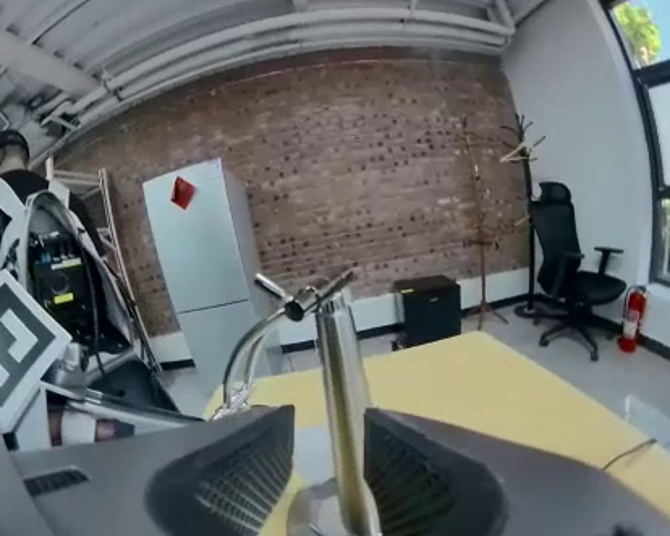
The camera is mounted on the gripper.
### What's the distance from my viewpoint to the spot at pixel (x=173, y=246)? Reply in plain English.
Approximately 1.31 m.

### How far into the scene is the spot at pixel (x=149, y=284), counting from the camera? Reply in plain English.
1.92 m, roughly.

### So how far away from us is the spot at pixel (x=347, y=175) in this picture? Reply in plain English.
Looks like 1.93 m.

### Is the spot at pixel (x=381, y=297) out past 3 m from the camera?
No

